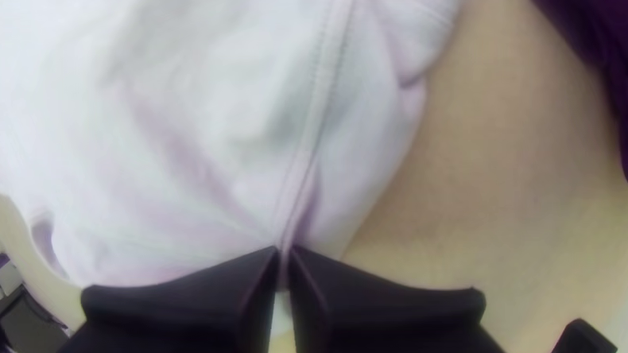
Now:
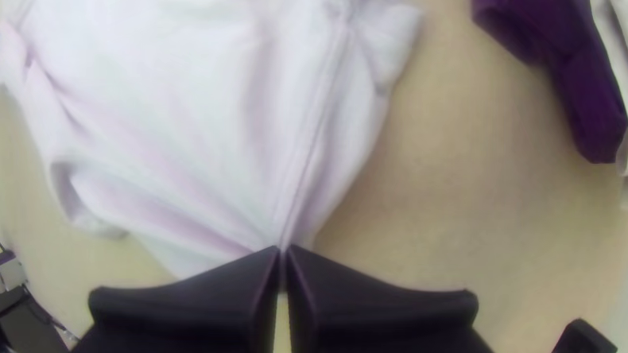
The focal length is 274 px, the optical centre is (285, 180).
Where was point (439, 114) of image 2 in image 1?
[483, 119]
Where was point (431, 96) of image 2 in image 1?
[474, 94]
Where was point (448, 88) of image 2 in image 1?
[496, 84]
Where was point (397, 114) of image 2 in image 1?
[429, 116]
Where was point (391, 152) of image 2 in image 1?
[418, 166]
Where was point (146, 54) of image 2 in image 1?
[87, 43]
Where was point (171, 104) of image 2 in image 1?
[121, 107]
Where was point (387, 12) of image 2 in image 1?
out of view
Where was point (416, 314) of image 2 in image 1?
on the gripper
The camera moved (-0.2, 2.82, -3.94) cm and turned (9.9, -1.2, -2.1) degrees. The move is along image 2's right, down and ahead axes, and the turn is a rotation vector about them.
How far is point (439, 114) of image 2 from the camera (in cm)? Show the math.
In image 1: (483, 119)
Lens distortion: too large to triangulate
Depth ≈ 12.4 cm
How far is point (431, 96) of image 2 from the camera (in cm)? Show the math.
In image 1: (474, 94)
Lens distortion: too large to triangulate
Depth ≈ 12.3 cm
